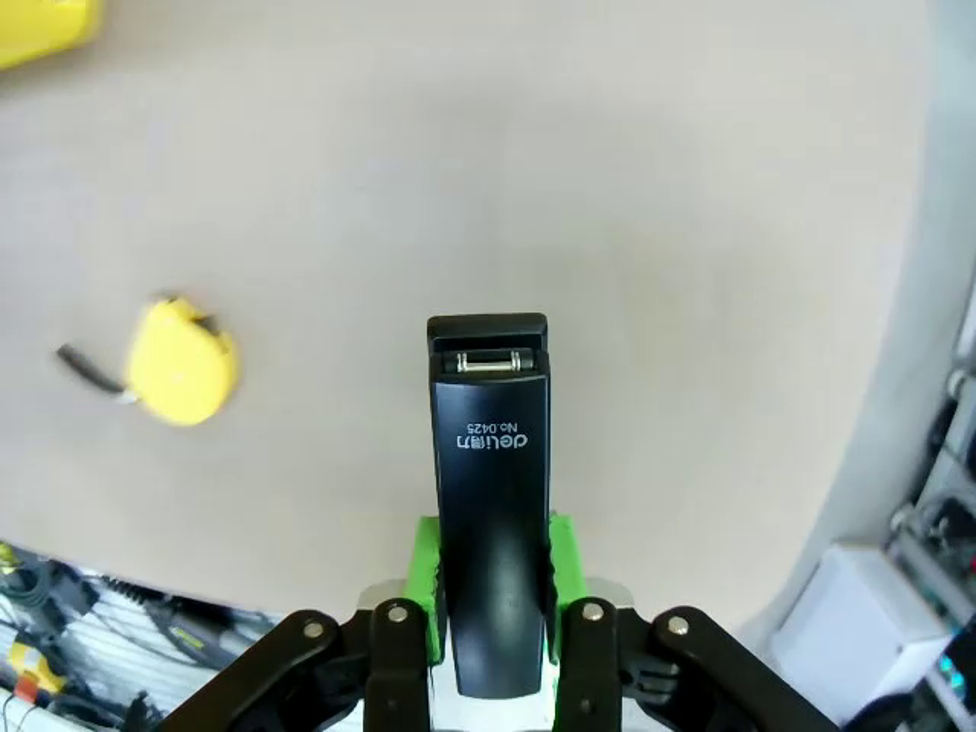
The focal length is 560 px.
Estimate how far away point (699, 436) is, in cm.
30.9
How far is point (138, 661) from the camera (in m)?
0.590
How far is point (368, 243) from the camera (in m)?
0.258
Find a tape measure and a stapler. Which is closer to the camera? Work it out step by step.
Tape measure: pixel (182, 362), depth ≈ 25.6 cm
Stapler: pixel (490, 494), depth ≈ 12.0 cm
Depths: 12.0 < 25.6
Answer: stapler
